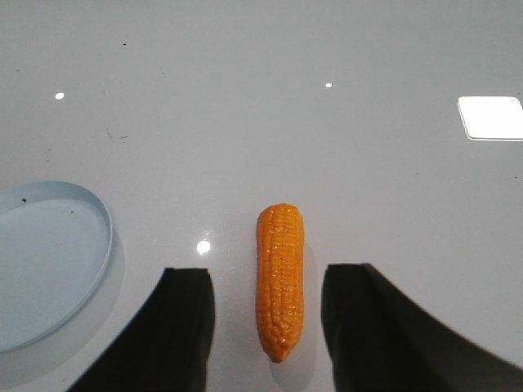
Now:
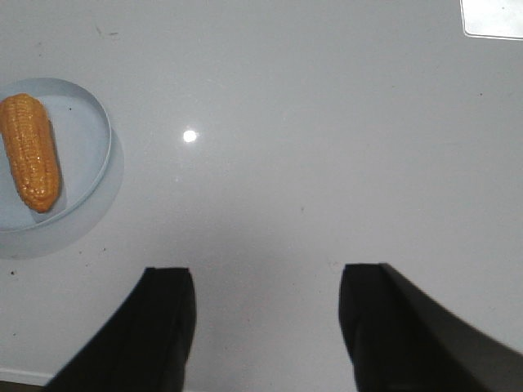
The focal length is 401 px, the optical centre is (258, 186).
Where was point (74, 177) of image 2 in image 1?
[67, 284]
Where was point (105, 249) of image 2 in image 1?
hidden
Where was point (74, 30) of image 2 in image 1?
[85, 138]
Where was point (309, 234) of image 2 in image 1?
hidden
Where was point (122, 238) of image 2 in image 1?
hidden
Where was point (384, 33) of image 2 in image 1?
[388, 136]
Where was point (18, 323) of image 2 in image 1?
out of view
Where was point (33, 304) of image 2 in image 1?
out of view
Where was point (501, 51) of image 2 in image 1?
[508, 150]
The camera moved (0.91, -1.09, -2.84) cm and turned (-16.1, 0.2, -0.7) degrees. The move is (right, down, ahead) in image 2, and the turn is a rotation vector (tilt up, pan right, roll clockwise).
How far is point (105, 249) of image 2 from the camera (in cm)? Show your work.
Match in image 1: hidden, so can't triangulate
Estimated depth ~ 39.8 cm
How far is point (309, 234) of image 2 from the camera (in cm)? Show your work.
Match in image 1: hidden, so can't triangulate
Estimated depth ~ 40.0 cm
